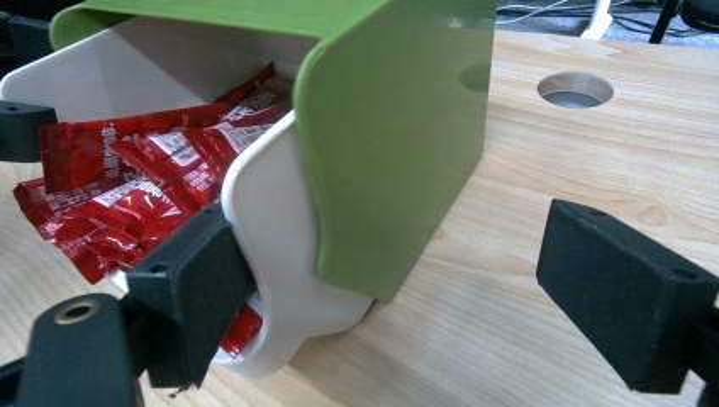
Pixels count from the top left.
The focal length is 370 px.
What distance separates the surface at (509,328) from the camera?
approximately 16 centimeters
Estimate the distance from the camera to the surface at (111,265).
approximately 13 centimeters
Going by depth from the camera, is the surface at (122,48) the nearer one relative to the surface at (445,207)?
yes
